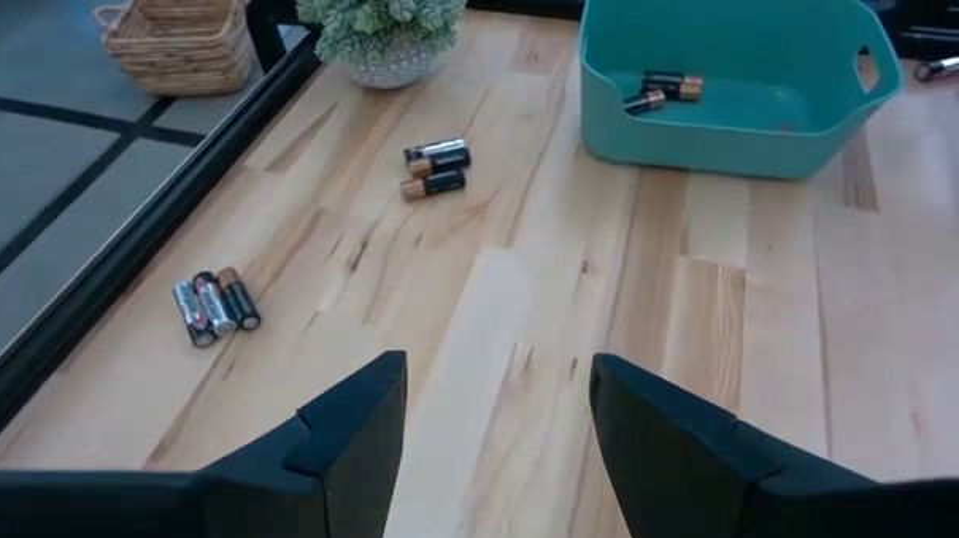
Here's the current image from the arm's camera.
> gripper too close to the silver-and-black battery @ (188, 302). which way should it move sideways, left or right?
right
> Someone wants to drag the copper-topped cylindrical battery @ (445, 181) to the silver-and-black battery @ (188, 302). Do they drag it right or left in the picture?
left
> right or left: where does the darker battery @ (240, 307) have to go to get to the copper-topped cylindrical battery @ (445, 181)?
right
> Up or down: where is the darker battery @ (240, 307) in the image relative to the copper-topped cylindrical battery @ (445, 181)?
down
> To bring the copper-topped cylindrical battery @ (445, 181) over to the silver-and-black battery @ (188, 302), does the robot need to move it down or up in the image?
down
